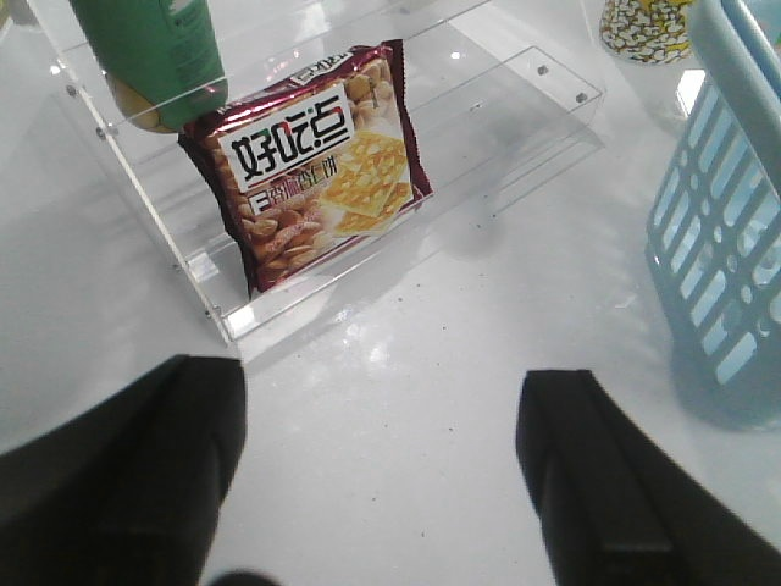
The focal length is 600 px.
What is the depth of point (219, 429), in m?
0.10
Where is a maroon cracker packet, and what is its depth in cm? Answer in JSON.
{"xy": [308, 161], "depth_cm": 35.1}
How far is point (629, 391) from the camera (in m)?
0.37
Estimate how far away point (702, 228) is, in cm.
34.1
